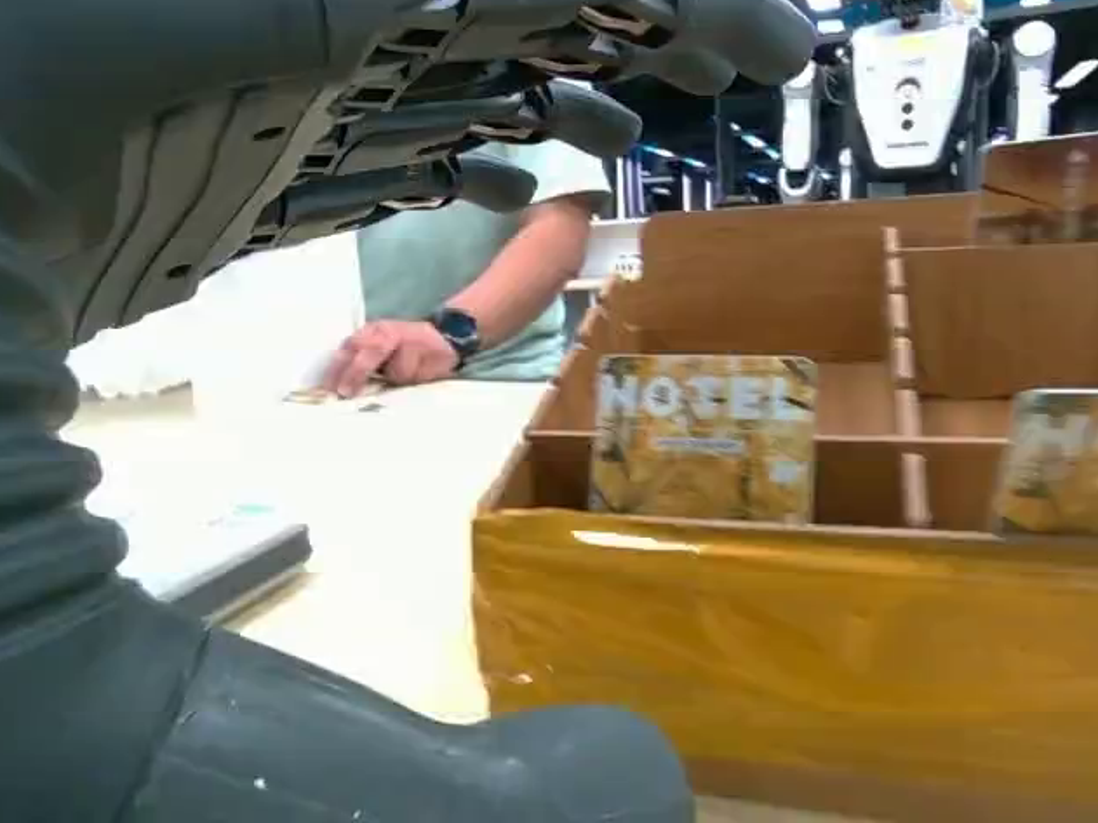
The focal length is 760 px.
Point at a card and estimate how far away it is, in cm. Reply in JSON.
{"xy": [705, 418], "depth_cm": 19.2}
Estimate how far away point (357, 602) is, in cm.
29.2
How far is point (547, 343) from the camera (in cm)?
107.6
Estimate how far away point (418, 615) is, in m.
0.282
